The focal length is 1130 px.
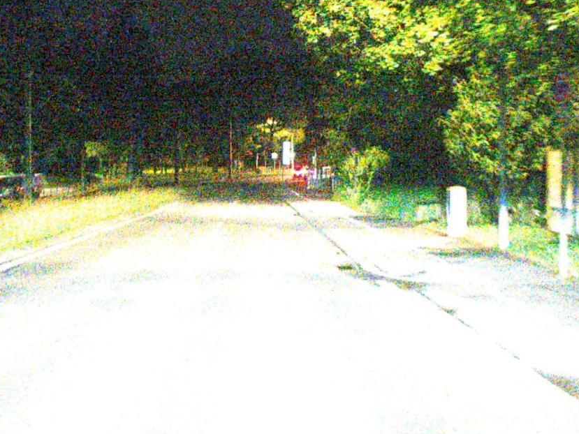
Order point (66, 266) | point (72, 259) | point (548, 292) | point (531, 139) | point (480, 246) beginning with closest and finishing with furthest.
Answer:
point (548, 292) < point (66, 266) < point (72, 259) < point (480, 246) < point (531, 139)

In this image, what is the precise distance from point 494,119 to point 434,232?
2900 millimetres

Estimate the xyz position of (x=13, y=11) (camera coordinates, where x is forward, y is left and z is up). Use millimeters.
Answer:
(59596, 14679, 10406)

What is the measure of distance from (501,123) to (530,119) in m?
0.67

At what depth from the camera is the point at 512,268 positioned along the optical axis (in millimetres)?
17808

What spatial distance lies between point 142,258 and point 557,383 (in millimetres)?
12974

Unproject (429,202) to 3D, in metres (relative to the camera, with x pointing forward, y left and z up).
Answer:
(35.89, -4.47, 0.43)

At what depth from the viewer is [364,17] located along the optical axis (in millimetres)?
28045

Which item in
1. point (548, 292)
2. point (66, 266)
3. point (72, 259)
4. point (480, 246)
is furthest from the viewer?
point (480, 246)

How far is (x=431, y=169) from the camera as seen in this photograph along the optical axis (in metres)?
40.3

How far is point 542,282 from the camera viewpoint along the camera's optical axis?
16.3m

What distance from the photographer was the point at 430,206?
3585cm

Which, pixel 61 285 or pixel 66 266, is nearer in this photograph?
pixel 61 285

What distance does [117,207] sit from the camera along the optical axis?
1580 inches

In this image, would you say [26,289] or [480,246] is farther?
[480,246]

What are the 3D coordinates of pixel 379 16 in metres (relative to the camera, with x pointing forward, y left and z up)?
(27.34, -2.19, 4.65)

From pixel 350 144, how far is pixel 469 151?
26374mm

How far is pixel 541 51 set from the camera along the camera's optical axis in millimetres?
19932

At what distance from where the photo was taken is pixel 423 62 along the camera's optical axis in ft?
90.0

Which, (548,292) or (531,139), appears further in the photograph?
(531,139)

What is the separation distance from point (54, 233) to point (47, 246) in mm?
3882

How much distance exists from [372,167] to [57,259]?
31.3 meters

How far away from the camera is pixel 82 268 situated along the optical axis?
1806 centimetres
